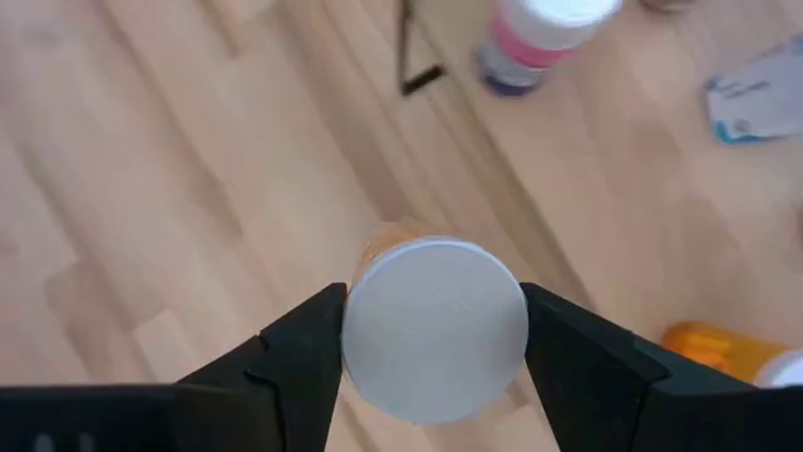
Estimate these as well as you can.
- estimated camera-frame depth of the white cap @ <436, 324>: 3.6 inches
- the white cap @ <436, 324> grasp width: 1.6 inches
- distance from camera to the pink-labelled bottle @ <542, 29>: 5.6 inches
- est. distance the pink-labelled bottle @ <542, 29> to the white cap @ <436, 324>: 4.4 inches
